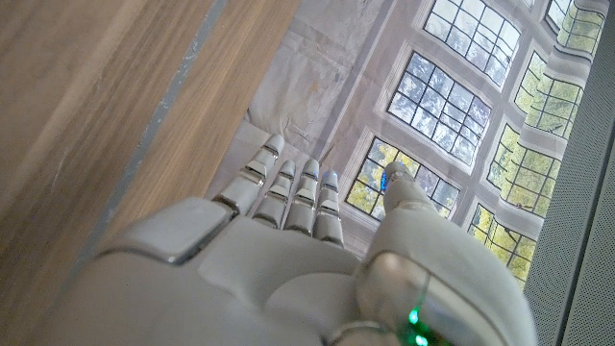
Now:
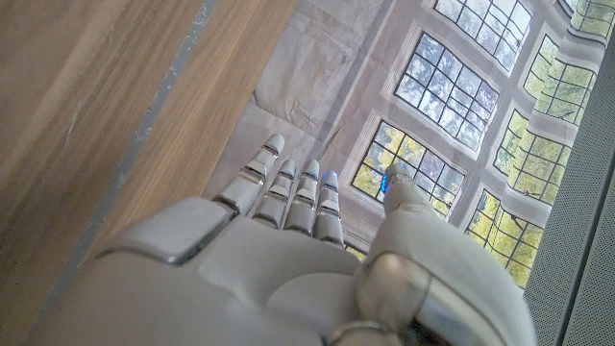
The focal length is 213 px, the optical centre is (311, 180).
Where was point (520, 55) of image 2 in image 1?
[510, 70]
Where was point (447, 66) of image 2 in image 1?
[438, 83]
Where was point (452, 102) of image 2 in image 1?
[445, 117]
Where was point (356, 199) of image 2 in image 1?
[350, 215]
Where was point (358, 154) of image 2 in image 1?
[352, 171]
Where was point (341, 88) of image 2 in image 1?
[335, 106]
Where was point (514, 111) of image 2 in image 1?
[506, 125]
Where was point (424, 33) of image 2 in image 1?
[414, 52]
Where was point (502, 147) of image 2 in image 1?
[495, 161]
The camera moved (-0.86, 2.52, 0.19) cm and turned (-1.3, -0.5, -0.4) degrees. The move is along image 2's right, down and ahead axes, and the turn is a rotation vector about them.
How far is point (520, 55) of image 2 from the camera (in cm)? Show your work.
Match in image 1: (510, 70)
Lens distortion: small, but non-square pixels can throw off triangulation
Depth ≈ 58.2 cm
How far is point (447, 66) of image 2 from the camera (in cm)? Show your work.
Match in image 1: (438, 83)
Lens distortion: small, but non-square pixels can throw off triangulation
Depth ≈ 53.8 cm
